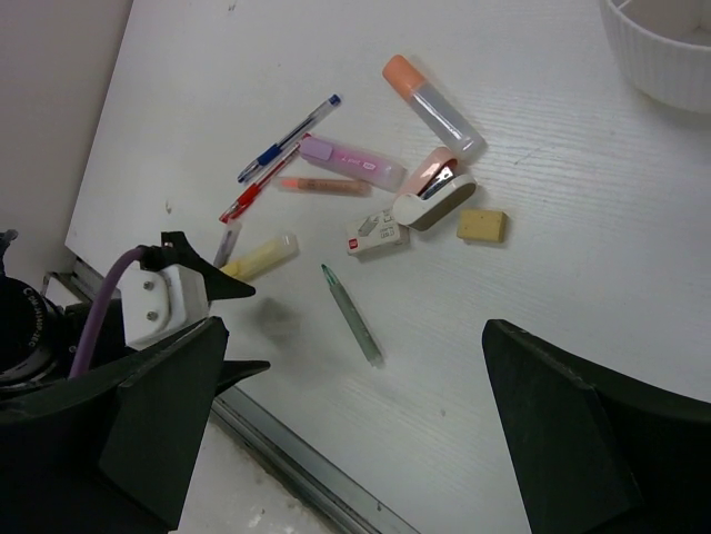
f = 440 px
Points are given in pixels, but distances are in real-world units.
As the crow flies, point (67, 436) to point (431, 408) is 0.30 meters.
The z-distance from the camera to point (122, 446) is 0.09 meters.
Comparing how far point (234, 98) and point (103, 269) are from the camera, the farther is point (103, 269).
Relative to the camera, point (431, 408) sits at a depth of 0.34 meters.
